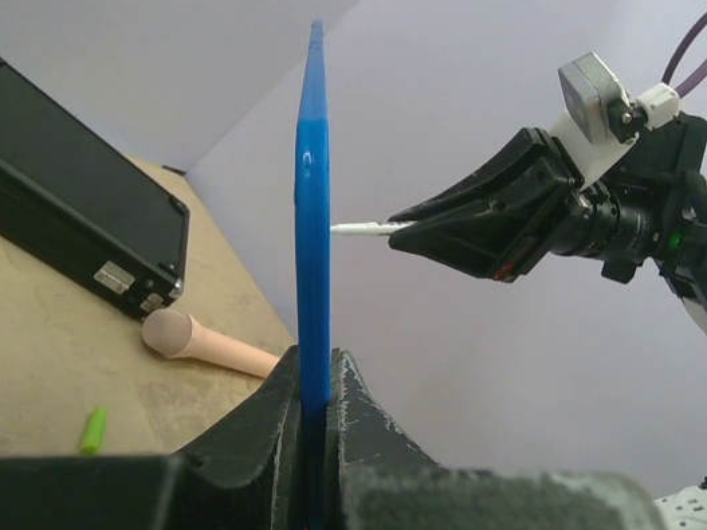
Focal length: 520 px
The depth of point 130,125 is 0.821m.
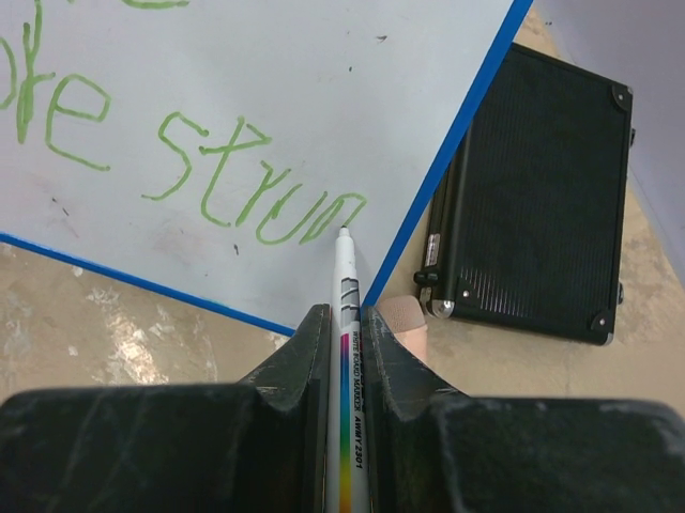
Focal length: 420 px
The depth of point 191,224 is 0.182m.
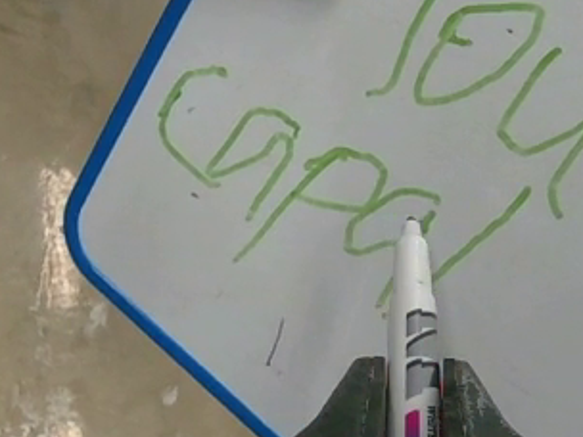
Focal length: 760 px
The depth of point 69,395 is 0.420m.
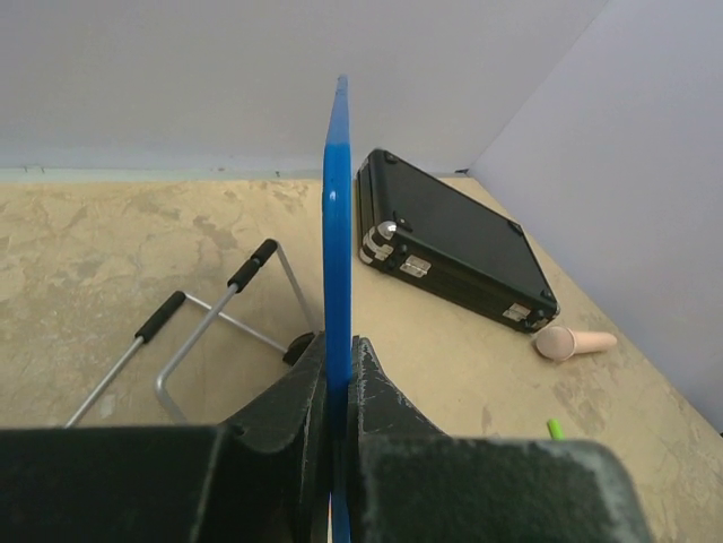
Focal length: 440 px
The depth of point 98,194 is 0.384m.
